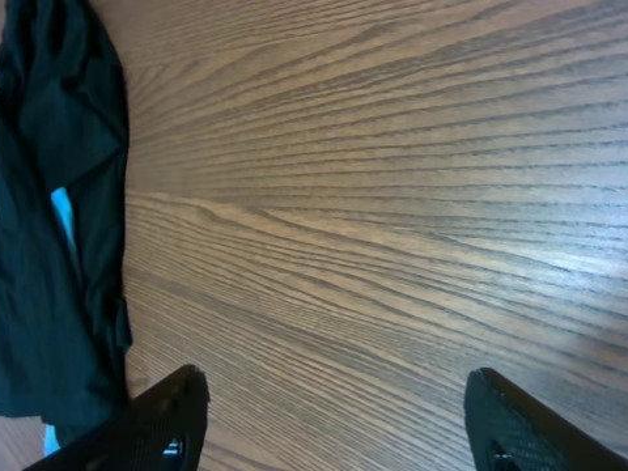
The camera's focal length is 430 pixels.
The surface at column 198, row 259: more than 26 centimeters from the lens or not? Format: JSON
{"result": true}

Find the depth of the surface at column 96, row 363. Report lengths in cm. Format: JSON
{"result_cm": 41.6}

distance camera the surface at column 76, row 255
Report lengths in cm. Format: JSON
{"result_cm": 44.5}

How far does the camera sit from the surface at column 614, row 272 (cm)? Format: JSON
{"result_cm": 17.1}

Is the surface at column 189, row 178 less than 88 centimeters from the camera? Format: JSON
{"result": true}

